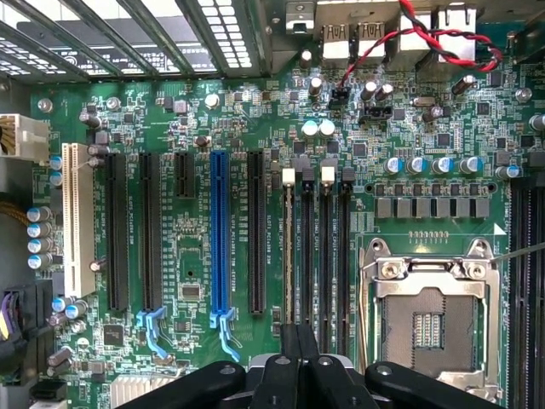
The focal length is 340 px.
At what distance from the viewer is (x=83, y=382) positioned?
20.0 centimetres

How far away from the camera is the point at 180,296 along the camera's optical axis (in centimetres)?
19.6

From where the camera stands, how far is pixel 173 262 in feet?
0.64

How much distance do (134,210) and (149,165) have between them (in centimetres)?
2.9

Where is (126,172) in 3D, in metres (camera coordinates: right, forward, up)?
(-0.085, 0.196, 0.021)

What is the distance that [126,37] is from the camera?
0.19 meters

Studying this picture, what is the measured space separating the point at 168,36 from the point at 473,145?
166 mm

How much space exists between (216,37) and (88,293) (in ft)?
0.51

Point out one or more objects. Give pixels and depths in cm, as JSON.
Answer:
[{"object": "CPU socket", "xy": [430, 319], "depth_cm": 18.5}]

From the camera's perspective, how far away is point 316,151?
18.8cm

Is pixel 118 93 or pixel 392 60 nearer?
pixel 392 60

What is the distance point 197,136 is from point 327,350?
141 mm

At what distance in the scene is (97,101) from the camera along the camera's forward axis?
0.20 m

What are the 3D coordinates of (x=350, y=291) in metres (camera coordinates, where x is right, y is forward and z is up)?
(0.044, 0.188, -0.047)

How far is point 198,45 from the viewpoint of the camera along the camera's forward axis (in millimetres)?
192

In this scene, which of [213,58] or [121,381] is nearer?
[213,58]

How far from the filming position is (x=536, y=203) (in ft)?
0.59
